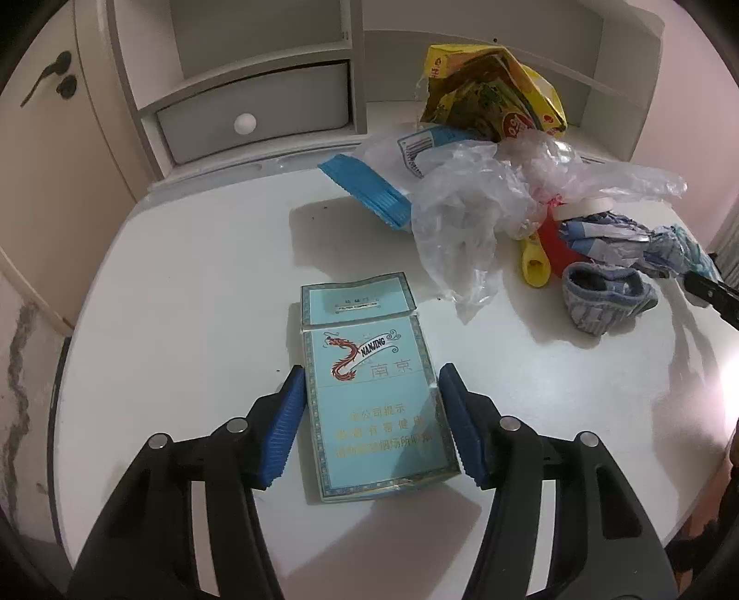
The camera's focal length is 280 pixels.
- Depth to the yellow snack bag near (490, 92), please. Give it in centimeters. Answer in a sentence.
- The camera is separated from the yellow snack bag near (490, 92) by 12.9 centimeters.
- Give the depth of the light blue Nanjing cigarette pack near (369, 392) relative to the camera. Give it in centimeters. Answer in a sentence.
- From where the picture was taken, the light blue Nanjing cigarette pack near (369, 392) is about 11.4 centimeters away.
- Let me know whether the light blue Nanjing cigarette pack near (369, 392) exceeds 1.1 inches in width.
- yes
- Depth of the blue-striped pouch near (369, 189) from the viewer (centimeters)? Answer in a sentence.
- Looking through the camera, the blue-striped pouch near (369, 189) is about 14.6 centimeters away.
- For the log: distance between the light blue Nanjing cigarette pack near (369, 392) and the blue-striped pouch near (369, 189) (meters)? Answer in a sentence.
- From the light blue Nanjing cigarette pack near (369, 392) to the blue-striped pouch near (369, 189) it is 0.103 meters.
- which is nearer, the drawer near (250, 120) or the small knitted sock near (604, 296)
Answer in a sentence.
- Between the drawer near (250, 120) and the small knitted sock near (604, 296), the one more in the foreground is the small knitted sock.
